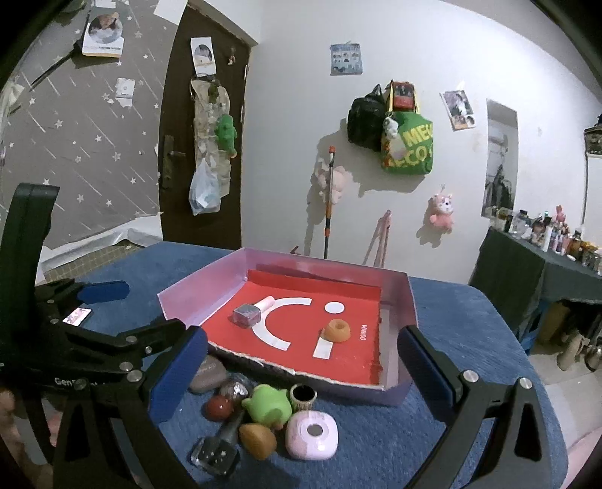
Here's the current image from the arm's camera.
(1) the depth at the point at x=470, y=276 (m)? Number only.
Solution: 1.377
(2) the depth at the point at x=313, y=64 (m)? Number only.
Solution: 1.169
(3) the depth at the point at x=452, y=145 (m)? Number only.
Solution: 1.125
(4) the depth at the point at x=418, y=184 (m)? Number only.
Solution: 1.296
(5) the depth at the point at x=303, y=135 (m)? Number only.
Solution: 1.394
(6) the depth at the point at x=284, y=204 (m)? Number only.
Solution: 1.610
